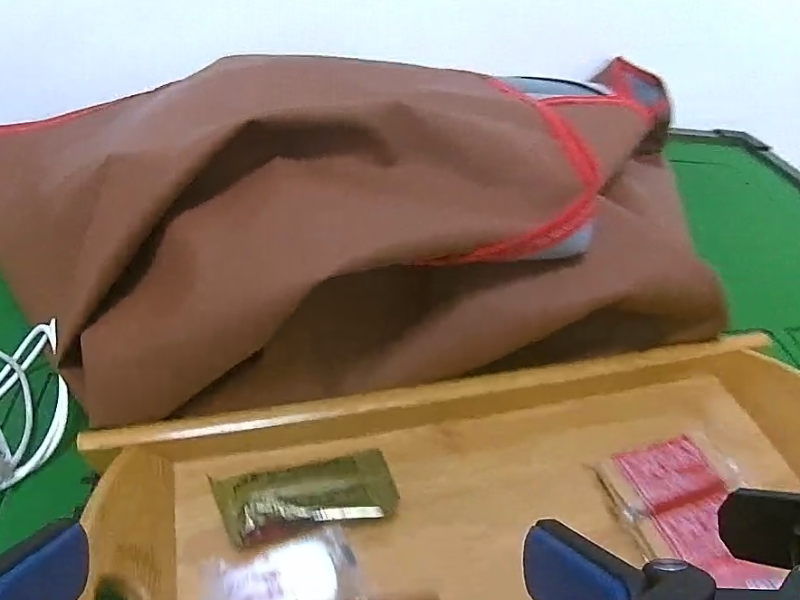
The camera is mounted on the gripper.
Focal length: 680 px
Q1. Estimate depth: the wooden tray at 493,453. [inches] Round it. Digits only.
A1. 12

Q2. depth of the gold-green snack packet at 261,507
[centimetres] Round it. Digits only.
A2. 27

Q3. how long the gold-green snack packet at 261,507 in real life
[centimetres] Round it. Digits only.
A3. 7

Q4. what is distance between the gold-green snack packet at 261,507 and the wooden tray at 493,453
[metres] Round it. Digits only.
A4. 0.11

